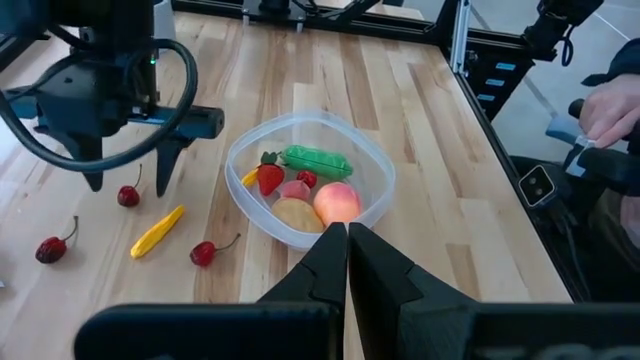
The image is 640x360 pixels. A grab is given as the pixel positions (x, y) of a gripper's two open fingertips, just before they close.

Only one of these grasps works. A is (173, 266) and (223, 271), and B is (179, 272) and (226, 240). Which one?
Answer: B

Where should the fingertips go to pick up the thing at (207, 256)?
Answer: [[180, 255], [226, 254]]

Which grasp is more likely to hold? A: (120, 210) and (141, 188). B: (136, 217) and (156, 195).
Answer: A

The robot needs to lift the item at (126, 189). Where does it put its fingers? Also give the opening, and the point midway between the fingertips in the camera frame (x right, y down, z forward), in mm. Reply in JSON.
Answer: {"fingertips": [[116, 190], [143, 206]], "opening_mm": 39, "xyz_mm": [-209, 16, 348]}

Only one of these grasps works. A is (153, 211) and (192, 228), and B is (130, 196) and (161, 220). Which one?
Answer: A

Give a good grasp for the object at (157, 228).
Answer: [[148, 224], [172, 240]]

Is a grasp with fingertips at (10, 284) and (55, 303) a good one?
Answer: No

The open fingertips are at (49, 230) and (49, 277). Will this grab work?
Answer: Yes

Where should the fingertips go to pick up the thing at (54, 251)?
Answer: [[39, 242], [68, 262]]

